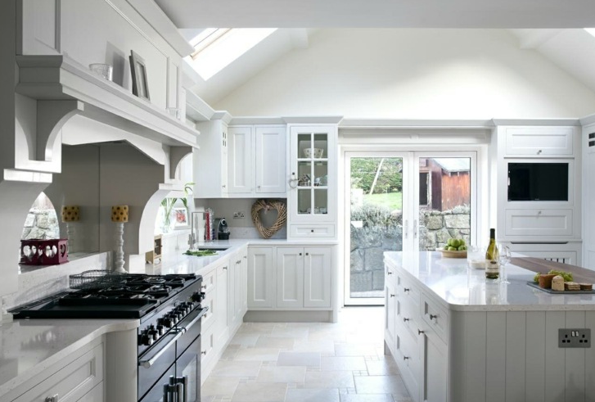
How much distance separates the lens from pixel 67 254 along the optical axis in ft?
7.76

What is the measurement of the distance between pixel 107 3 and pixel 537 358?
2619mm

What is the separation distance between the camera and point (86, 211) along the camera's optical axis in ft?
9.13

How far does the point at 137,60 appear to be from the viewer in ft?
7.93

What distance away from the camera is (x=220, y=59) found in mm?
4955

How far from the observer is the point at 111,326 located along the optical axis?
1.76 meters

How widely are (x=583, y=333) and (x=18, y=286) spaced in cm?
249

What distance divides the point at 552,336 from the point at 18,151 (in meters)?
2.36

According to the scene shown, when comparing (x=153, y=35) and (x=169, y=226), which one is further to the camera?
(x=169, y=226)

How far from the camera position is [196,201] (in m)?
5.43

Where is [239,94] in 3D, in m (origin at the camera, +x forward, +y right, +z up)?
(5.90, -0.74, 1.35)

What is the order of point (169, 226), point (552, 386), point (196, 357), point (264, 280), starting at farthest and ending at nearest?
1. point (264, 280)
2. point (169, 226)
3. point (196, 357)
4. point (552, 386)

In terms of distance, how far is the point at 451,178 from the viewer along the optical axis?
611cm

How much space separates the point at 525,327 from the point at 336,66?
4397 millimetres

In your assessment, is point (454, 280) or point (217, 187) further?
point (217, 187)

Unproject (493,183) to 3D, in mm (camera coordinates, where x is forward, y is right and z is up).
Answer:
(5718, 2392, 211)

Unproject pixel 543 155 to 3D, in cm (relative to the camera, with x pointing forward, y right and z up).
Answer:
(560, 294, 54)

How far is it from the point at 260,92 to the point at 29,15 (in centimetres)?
440

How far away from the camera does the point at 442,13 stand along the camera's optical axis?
2.90 metres

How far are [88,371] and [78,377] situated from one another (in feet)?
0.26

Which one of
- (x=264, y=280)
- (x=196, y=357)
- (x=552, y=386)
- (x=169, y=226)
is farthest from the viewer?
(x=264, y=280)

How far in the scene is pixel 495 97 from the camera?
591cm
